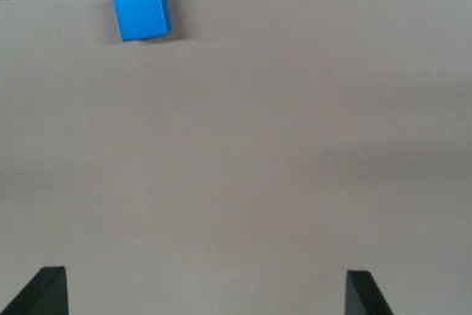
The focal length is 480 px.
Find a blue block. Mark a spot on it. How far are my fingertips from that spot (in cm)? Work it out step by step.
Where the fingertips would meet: pixel (212, 281), depth ≈ 16.4 cm
Blue block: pixel (144, 11), depth ≈ 49.9 cm
Ahead = object depth - fingertip depth = 49.9 - 16.4 = 33.5 cm
Right of the fingertips ≈ -9.4 cm
Down from the fingertips ≈ -16.2 cm
Distance = sqrt(ahead^2 + right^2 + down^2) = sqrt(33.5^2 + (-9.4)^2 + (-16.2)^2) = 38.4 cm
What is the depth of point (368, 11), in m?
0.551
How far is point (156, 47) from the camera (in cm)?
55.9
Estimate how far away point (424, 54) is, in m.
0.564
